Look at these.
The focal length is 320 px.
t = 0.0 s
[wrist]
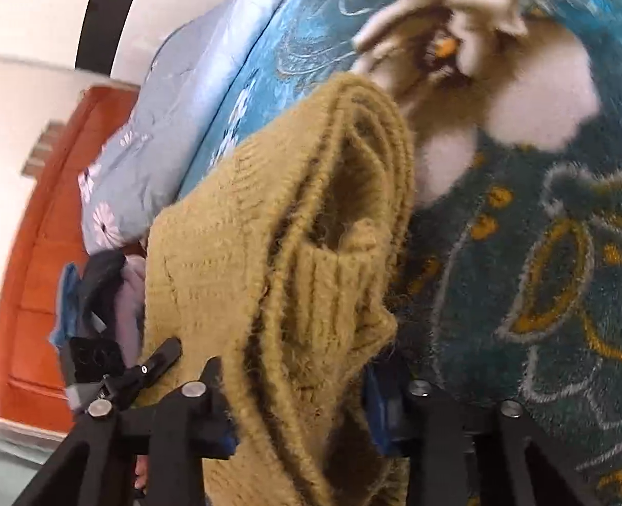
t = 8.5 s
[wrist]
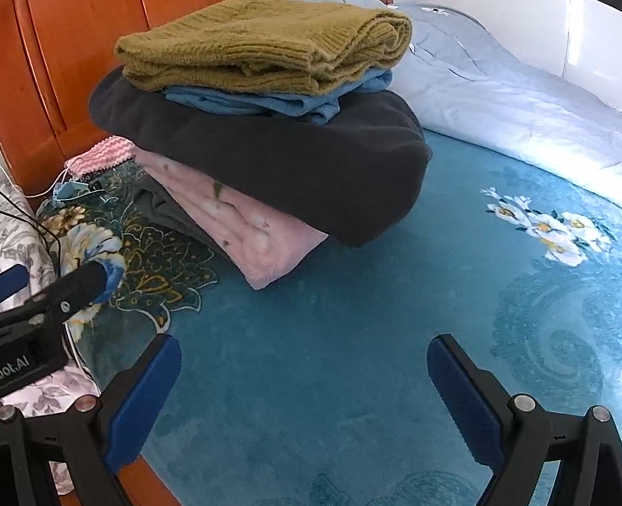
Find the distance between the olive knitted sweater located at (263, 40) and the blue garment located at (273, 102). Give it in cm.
5.2 centimeters.

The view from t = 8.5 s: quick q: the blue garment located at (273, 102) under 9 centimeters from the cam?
No.

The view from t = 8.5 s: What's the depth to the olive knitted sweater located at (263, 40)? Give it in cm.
17.5 centimeters.

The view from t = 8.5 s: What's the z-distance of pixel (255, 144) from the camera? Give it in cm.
22.1 centimeters.

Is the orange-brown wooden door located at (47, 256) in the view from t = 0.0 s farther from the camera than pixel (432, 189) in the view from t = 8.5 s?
Yes.

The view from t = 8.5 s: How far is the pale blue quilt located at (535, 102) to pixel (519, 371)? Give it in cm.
71.1 centimeters.

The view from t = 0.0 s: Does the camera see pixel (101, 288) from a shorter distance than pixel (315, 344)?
No.

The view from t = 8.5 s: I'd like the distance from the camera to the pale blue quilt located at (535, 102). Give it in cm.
57.5 centimeters.

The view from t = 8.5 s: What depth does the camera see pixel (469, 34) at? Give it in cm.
88.5 centimeters.

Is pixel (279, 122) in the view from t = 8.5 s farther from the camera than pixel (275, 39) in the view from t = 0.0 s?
No.

